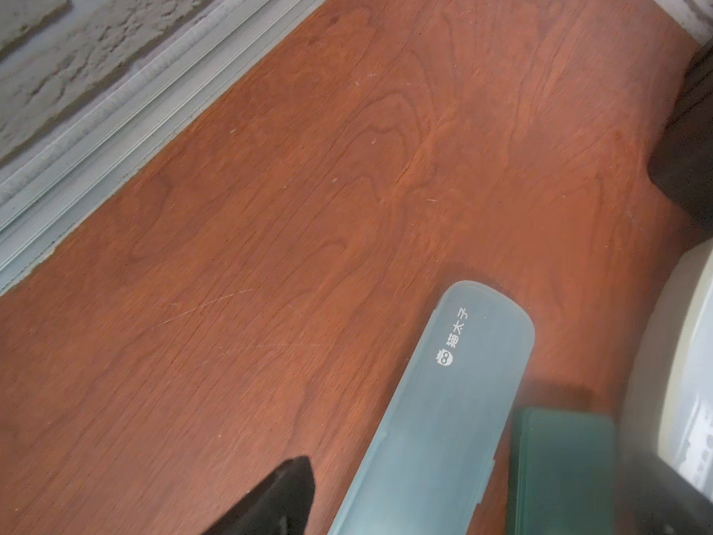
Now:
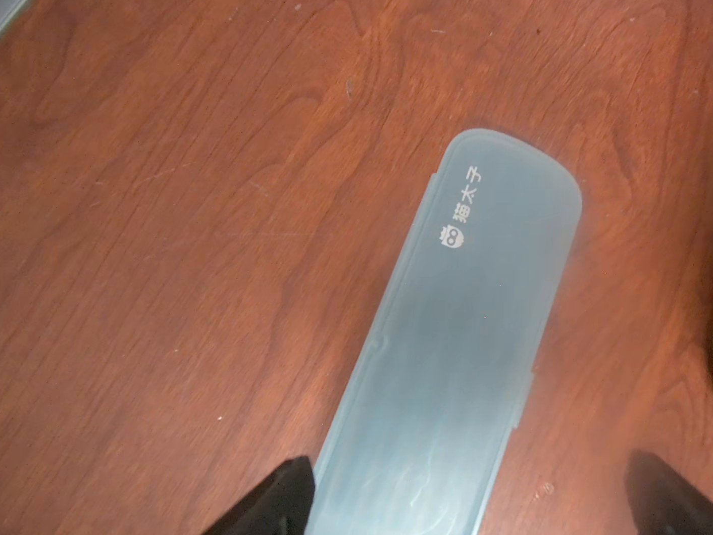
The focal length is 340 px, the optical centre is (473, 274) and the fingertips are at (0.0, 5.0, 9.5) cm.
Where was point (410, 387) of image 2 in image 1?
[404, 470]
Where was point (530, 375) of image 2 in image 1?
[492, 461]
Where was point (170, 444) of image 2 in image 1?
[207, 513]
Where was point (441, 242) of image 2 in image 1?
[436, 361]
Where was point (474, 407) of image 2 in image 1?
[449, 486]
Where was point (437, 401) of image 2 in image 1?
[422, 481]
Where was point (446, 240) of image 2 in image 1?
[440, 360]
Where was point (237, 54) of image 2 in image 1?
[287, 212]
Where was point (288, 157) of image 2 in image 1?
[318, 287]
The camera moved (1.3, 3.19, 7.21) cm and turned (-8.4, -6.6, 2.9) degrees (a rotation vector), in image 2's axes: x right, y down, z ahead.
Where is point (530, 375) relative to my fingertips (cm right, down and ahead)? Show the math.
Same point in image 1: (492, 461)
Lens distortion: small, but non-square pixels can throw off triangulation
Estimated depth ≈ 16.8 cm
Right of the camera ≈ 2.8 cm
Down from the camera ≈ 4.7 cm
Offset = (right, down, depth) - fingertips = (2.8, 4.7, 16.8) - (0.0, 5.0, 9.5) = (2.8, -0.3, 7.3) cm
Between the fingers? no
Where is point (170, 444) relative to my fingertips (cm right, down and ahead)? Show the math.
Same point in image 1: (207, 513)
Lens distortion: small
Without the rotation = (207, 513) rotated by (8.4, 6.6, -2.9) degrees = (292, 441)
Disparity in x = 292 - 170 = 122 px
Pixels from centre = 292 - 473 = -181 px
Depth = (focal length · move right - pixels from centre · move ahead) / disparity = (340 · 1.3 - (-181) · 7.21) / 122 = (442 - (-1305.01)) / 122 = 1747.01 / 122 = 14.3 cm
Right of the camera ≈ -12.8 cm
Down from the camera ≈ 6.7 cm
Offset = (right, down, depth) - fingertips = (-12.8, 6.7, 14.3) - (0.0, 5.0, 9.5) = (-12.8, 1.7, 4.8) cm
Between the fingers? no
